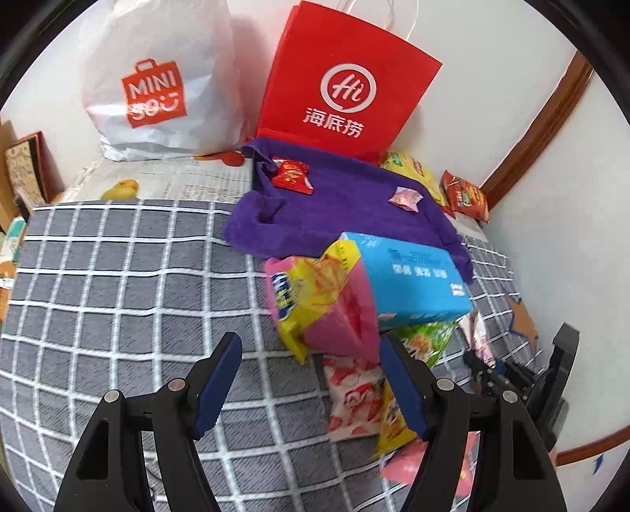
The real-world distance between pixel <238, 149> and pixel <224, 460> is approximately forty-one centimetres.
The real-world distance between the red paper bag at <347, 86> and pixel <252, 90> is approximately eighteen centimetres.
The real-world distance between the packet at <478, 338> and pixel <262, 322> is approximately twenty-seven centimetres.
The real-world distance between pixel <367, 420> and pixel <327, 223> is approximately twenty-three centimetres.
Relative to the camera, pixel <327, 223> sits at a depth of thirty centimetres.
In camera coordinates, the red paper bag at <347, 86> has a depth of twenty-eight centimetres.
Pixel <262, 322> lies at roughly twenty centimetres from the camera.
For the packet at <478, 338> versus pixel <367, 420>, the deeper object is the packet at <478, 338>.
